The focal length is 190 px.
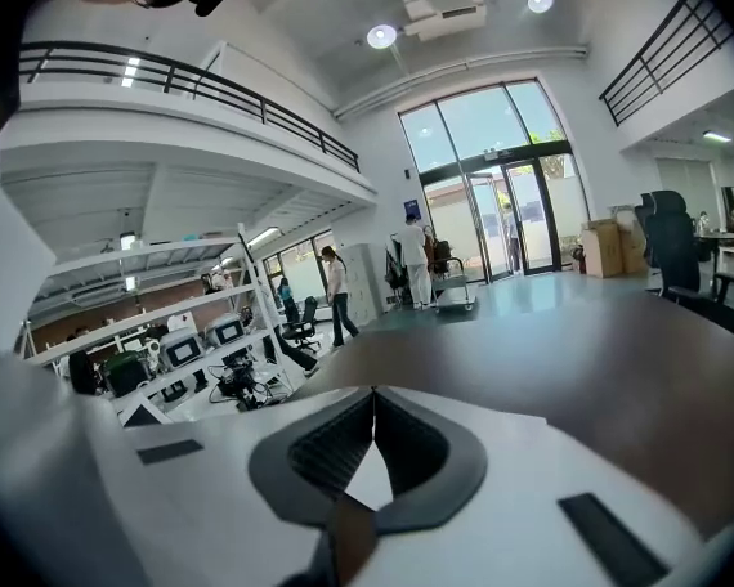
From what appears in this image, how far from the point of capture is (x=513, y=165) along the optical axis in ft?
10.080

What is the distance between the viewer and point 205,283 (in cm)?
139.9

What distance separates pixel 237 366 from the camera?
57.84 inches

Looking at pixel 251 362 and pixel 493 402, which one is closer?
pixel 493 402

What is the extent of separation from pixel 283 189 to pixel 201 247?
6.736 feet

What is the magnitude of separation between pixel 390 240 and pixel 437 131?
2.807 meters

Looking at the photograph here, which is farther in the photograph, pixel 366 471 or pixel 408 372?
pixel 408 372

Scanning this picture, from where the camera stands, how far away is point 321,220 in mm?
4878

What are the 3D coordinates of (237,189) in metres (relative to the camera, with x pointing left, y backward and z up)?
(1.938, -2.401, 1.534)

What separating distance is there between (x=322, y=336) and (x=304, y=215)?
292.4 cm

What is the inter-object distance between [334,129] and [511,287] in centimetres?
510.7

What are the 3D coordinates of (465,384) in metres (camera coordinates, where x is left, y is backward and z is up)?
(-0.220, -0.387, -0.206)

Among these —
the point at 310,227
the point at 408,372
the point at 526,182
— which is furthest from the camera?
the point at 310,227

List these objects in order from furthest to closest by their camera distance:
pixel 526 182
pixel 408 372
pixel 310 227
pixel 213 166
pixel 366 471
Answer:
pixel 310 227, pixel 526 182, pixel 213 166, pixel 408 372, pixel 366 471

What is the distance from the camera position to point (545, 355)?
35.3 cm

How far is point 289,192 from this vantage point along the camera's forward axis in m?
2.834

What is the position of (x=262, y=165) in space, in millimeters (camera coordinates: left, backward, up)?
(1140, -1733, 1374)

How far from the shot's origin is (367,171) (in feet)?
13.588

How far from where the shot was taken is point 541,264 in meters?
3.345

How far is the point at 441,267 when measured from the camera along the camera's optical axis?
377.6 centimetres

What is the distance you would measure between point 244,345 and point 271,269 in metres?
5.255

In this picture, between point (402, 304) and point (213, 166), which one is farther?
point (402, 304)

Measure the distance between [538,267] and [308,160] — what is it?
485.2cm
